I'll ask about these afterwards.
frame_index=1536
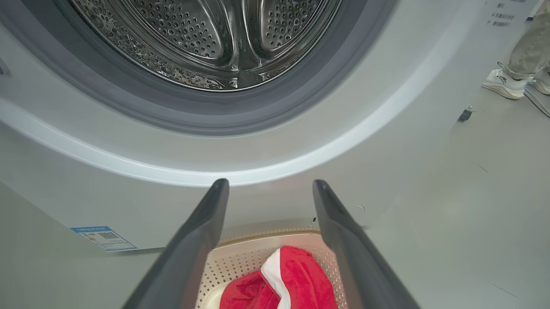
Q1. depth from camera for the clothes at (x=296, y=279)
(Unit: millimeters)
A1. 303 mm

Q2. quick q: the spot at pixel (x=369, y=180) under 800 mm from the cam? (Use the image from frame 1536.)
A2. Yep

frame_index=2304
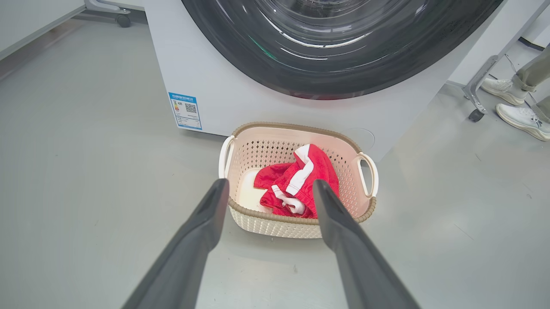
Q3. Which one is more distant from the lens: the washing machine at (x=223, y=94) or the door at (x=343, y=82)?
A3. The washing machine

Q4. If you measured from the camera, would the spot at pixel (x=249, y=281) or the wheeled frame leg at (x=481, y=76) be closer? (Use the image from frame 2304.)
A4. The spot at pixel (x=249, y=281)

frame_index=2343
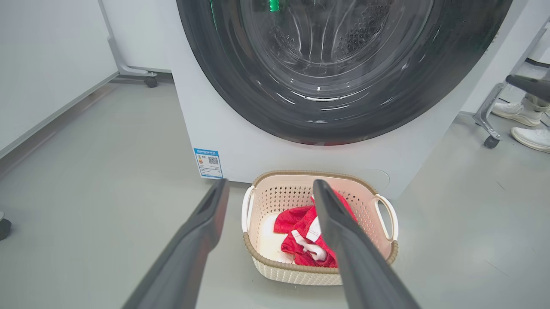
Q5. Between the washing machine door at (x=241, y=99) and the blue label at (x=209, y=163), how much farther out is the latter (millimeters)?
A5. 177 mm

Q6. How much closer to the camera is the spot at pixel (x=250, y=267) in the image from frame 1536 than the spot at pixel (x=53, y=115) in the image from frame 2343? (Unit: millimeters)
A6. 362 mm

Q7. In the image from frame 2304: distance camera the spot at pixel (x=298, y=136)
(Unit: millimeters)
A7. 481 mm

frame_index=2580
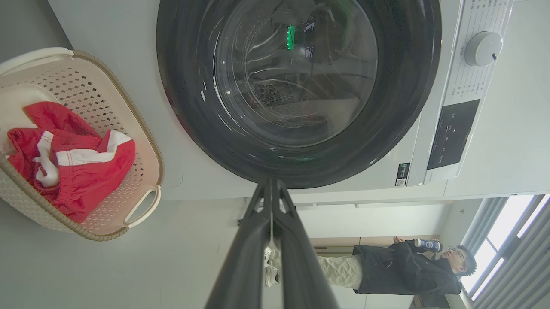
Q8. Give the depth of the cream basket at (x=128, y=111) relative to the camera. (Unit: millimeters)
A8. 406 mm

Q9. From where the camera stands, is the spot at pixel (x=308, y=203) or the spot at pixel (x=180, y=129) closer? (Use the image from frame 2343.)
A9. The spot at pixel (x=308, y=203)

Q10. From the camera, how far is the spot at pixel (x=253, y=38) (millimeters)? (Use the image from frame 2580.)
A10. 394 mm

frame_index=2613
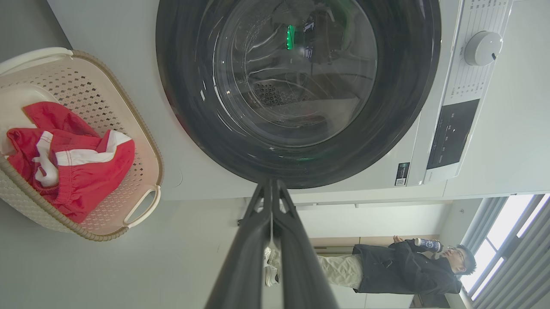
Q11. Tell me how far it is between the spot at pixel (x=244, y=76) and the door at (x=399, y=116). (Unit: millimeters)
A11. 300 mm

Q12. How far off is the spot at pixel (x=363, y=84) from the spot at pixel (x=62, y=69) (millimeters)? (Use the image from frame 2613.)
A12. 516 mm

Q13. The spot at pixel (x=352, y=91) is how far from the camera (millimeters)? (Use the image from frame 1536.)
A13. 228 mm

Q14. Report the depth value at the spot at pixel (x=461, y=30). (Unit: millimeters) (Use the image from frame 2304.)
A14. 286 mm

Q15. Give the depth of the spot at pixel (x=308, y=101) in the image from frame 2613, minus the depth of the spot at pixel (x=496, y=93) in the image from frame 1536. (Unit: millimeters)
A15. -484 mm

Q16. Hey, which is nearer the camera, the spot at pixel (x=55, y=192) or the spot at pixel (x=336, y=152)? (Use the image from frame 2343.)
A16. The spot at pixel (x=336, y=152)

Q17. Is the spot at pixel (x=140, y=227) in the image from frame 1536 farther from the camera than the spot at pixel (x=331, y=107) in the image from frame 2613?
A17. Nope

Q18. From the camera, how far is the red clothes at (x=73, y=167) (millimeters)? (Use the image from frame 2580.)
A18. 309 mm

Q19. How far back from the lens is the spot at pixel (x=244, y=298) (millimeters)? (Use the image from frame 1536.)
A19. 346 mm

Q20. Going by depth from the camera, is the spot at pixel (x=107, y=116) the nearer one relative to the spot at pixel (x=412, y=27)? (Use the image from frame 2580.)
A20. Nope

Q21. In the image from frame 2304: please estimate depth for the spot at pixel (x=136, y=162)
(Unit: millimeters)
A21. 514 mm

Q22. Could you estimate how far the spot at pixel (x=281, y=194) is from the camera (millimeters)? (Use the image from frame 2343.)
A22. 527 mm

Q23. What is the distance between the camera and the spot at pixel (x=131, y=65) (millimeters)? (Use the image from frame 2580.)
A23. 402 mm

